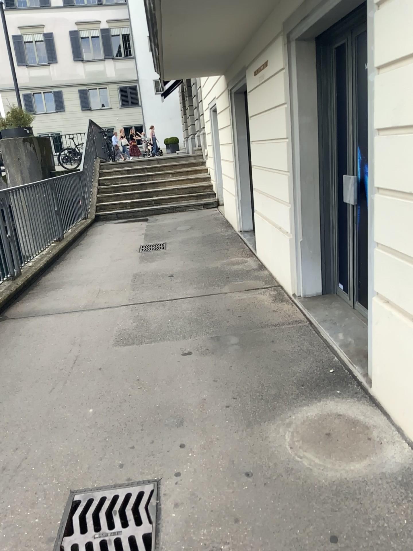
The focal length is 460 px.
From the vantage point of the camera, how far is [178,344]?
3455mm

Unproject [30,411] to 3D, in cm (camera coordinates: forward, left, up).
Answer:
(272, 105, -84)

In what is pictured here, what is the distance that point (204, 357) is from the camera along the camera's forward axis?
3201mm

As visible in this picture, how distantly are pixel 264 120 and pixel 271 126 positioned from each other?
0.25 m

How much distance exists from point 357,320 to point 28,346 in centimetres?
259

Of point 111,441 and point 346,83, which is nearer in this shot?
point 111,441

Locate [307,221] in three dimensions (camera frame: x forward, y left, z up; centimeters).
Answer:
(387, -86, 40)

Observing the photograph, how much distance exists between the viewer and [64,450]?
234 centimetres

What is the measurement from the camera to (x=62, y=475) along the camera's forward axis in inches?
85.0

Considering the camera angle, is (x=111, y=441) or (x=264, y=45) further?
(x=264, y=45)

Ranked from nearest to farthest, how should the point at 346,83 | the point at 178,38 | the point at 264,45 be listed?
1. the point at 346,83
2. the point at 264,45
3. the point at 178,38

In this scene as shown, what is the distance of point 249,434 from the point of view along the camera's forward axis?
2.32 meters

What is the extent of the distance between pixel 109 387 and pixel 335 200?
2.29 m

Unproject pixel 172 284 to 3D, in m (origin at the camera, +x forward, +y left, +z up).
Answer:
(4.91, 0.36, -0.16)

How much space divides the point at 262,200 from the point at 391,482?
11.4 feet

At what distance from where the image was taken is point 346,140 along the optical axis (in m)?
3.37

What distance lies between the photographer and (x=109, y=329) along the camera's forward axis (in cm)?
387

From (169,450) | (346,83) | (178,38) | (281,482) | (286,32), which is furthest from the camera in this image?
(178,38)

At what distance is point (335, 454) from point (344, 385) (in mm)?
614

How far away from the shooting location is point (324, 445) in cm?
216

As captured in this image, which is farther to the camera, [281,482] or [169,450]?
[169,450]

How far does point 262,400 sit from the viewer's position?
2.60 metres

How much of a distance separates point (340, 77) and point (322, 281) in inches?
65.1
